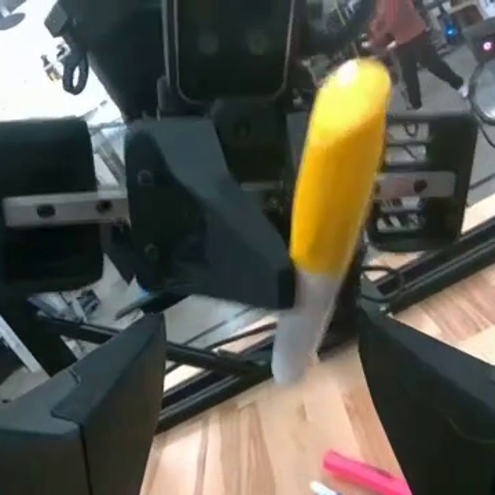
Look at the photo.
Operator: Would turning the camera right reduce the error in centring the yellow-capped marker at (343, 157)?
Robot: yes
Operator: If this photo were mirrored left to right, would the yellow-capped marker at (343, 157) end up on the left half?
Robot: yes
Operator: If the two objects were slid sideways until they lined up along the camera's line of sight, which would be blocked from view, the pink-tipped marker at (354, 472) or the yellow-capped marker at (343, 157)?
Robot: the pink-tipped marker
